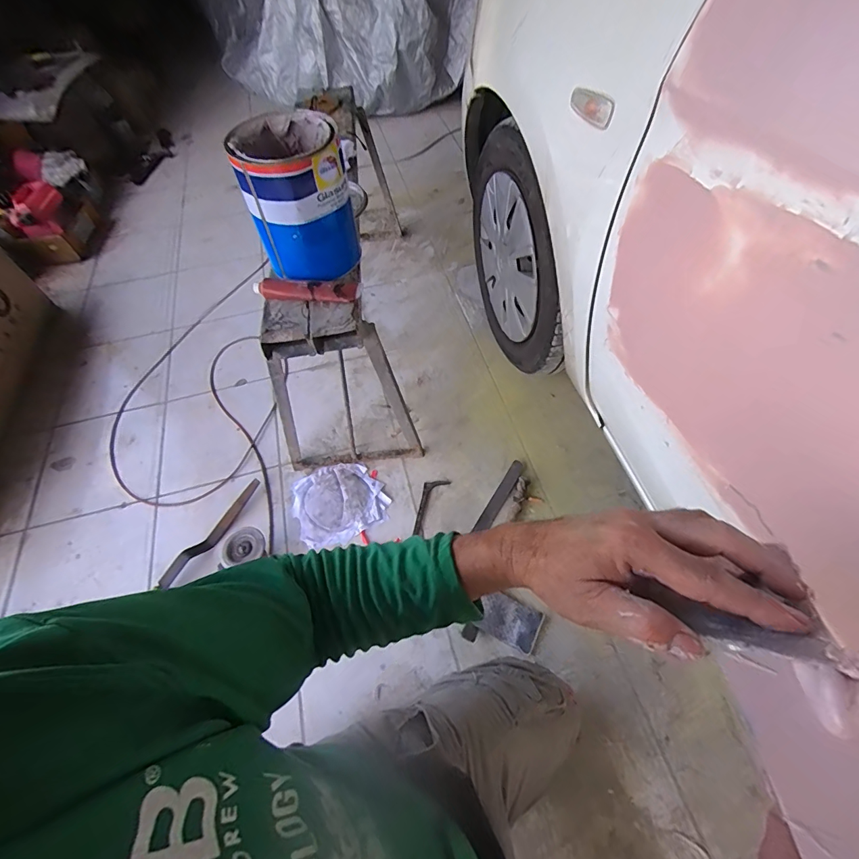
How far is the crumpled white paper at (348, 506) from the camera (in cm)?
101.6
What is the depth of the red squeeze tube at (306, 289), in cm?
72.1
